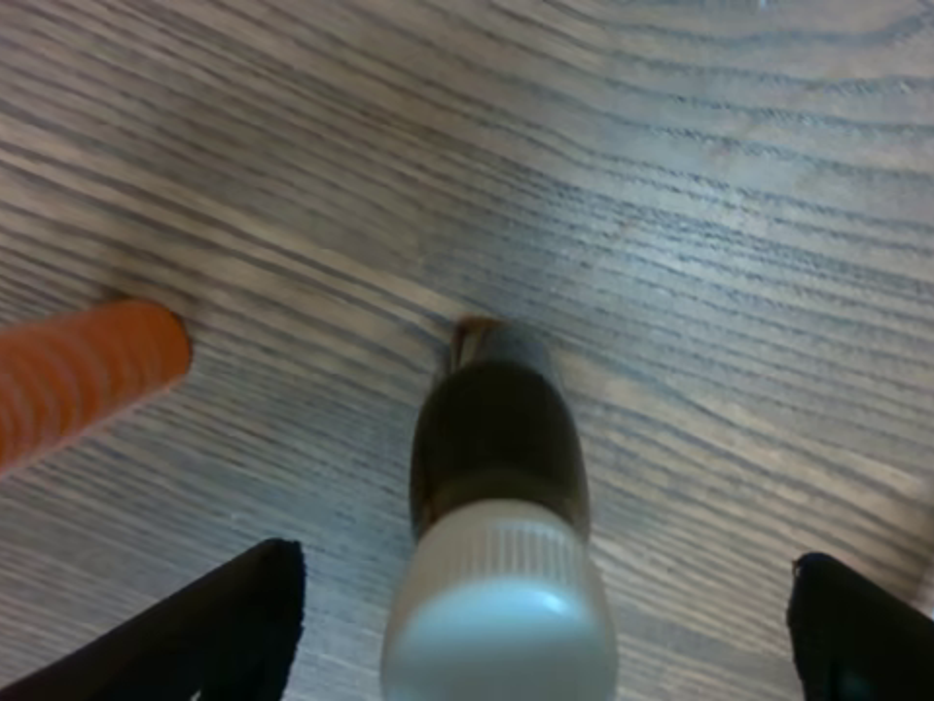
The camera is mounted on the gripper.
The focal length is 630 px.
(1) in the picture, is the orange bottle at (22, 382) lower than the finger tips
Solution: no
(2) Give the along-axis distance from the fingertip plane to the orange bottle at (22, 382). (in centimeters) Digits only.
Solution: 3
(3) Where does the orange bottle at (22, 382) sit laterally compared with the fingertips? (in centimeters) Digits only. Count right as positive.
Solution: -10
